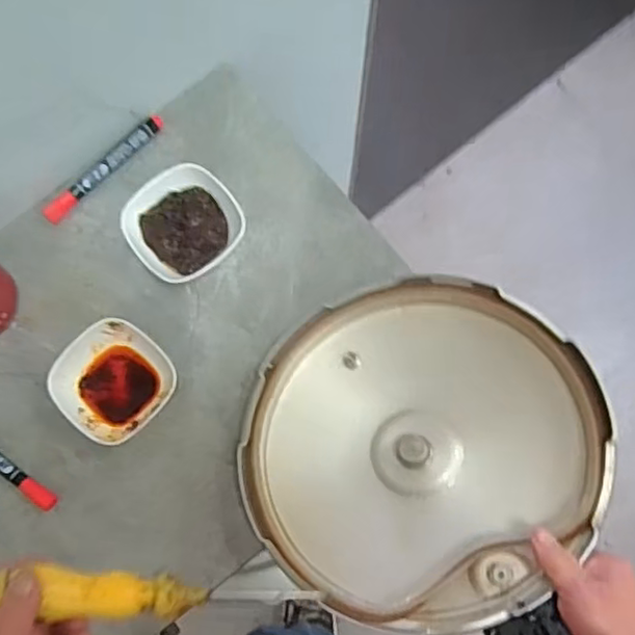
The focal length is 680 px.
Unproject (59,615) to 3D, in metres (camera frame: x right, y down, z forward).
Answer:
(-0.150, 0.173, 0.362)

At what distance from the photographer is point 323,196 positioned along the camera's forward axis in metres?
0.67

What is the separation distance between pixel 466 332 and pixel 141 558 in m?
0.35

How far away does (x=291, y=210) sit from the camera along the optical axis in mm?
662

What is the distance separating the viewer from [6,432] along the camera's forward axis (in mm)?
589

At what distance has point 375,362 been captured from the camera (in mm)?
604

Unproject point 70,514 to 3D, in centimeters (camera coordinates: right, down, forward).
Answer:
(-22.5, 18.0, 57.8)

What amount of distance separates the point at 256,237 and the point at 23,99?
0.26m

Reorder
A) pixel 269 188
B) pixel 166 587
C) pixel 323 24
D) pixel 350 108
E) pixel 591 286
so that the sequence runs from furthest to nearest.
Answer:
pixel 591 286 > pixel 350 108 > pixel 323 24 > pixel 269 188 > pixel 166 587

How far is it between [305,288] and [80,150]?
287 millimetres

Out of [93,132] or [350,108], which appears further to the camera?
[350,108]

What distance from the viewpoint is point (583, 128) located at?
1.53 meters

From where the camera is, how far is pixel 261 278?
0.64 metres

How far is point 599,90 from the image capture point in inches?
61.21

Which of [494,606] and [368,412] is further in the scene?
[368,412]

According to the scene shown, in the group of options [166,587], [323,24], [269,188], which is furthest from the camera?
[323,24]

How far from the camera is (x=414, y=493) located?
0.57 metres

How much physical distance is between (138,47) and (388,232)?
78.1 cm

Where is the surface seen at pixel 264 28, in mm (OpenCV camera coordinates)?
(-63, -316, 798)

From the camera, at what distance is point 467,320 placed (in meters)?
0.58

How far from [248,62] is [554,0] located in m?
1.34

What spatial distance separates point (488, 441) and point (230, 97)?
411mm

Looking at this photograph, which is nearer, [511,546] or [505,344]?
[511,546]
